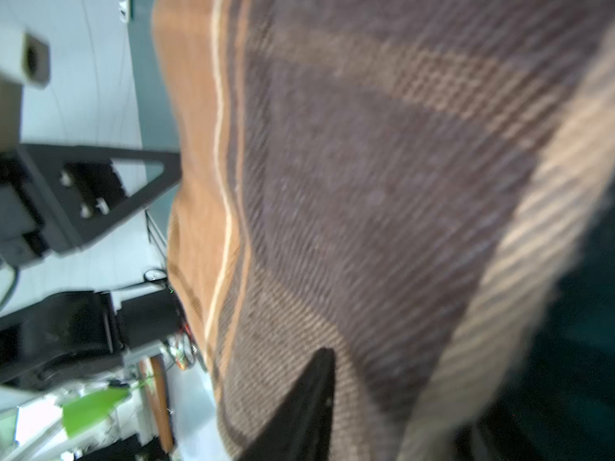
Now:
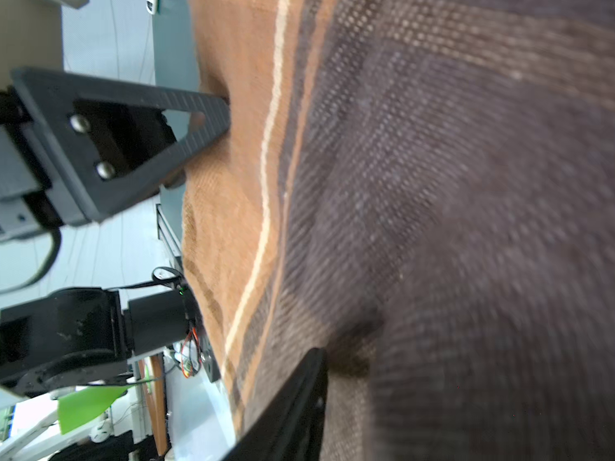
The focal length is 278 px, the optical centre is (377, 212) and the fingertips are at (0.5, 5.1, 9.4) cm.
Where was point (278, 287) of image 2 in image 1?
[247, 267]
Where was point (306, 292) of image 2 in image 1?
[271, 263]
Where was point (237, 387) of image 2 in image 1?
[217, 365]
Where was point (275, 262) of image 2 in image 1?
[239, 249]
